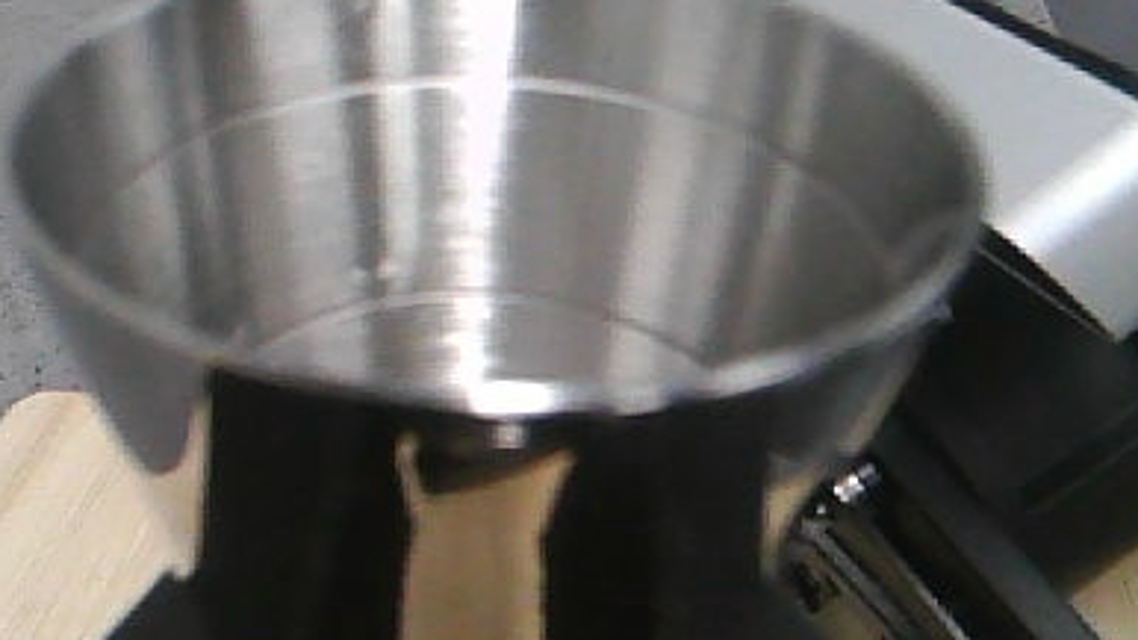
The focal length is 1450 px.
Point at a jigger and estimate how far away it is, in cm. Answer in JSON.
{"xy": [490, 275], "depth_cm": 12.7}
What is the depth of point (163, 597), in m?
0.084
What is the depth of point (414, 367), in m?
0.125
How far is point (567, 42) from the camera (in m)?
0.118
